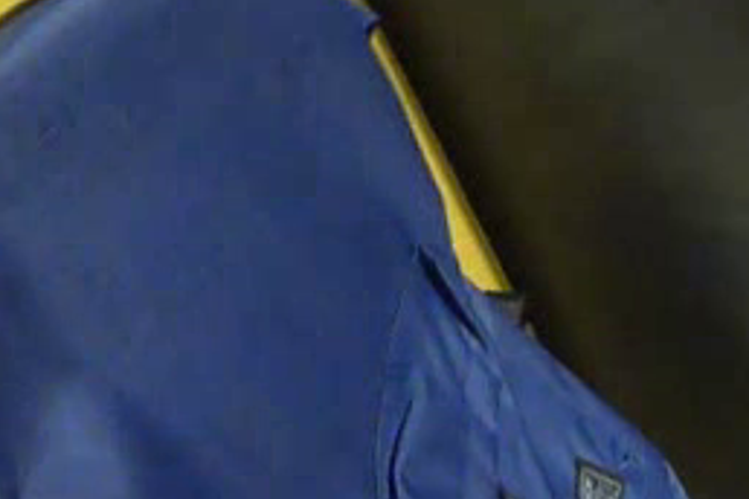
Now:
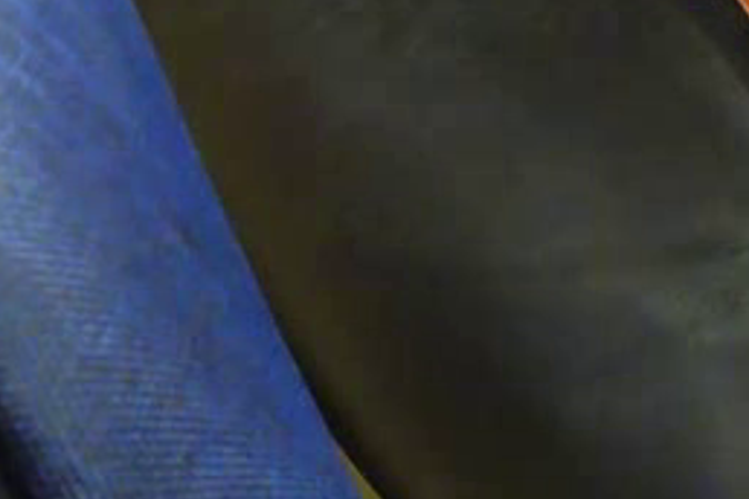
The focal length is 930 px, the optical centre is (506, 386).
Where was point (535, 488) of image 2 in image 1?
[712, 398]
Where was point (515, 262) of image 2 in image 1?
[734, 198]
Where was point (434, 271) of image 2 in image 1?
[664, 196]
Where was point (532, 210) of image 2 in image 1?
out of view
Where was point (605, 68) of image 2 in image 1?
out of view
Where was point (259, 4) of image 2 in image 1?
out of view
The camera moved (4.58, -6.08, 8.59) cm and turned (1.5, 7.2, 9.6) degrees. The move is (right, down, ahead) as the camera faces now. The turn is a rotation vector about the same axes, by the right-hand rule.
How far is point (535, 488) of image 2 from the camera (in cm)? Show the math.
In image 1: (712, 398)
Lens distortion: too large to triangulate
Depth ≈ 55.8 cm
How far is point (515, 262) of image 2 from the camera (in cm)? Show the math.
In image 1: (734, 198)
Lens distortion: too large to triangulate
Depth ≈ 50.6 cm
